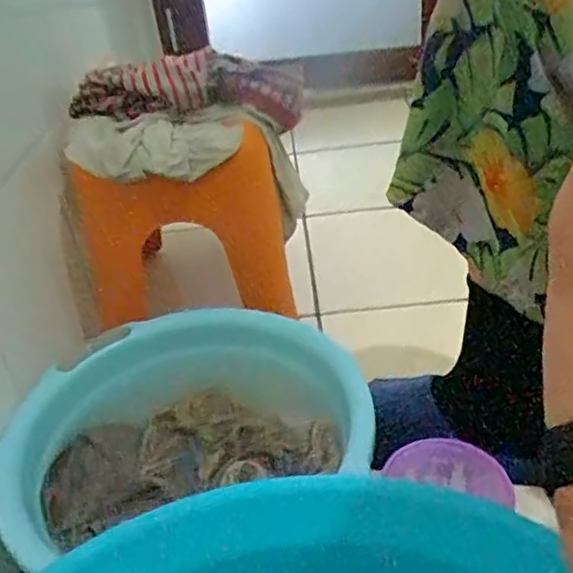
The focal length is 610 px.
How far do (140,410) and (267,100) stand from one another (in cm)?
36.0

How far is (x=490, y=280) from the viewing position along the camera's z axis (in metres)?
0.530

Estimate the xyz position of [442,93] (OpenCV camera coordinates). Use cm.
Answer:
(12.0, -14.8, 47.0)

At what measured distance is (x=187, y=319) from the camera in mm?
674

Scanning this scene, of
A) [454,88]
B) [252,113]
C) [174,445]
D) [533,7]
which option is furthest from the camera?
[252,113]

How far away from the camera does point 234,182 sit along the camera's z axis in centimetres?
68.7

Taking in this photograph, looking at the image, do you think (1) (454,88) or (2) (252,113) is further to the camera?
(2) (252,113)

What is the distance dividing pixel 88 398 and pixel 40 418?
0.055 meters

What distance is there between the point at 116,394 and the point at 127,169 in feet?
0.762

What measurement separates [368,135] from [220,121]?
84.2cm

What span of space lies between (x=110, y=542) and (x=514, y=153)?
390mm

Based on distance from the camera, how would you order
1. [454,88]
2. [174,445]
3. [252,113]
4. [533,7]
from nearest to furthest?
1. [533,7]
2. [454,88]
3. [174,445]
4. [252,113]

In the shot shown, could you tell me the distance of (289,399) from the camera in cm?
62.0

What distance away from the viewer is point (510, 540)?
1.262 feet

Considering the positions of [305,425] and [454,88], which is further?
[305,425]

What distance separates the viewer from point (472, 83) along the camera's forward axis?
451mm

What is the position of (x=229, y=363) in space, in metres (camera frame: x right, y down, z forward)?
(-0.061, 0.083, 0.661)

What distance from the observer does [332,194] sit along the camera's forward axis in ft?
4.717

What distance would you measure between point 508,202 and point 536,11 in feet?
0.449

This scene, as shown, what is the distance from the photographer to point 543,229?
1.562ft

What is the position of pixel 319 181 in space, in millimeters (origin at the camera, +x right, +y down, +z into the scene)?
(74, -240, 1393)

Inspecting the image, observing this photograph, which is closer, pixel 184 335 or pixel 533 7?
pixel 533 7

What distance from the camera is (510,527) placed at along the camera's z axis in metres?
0.386
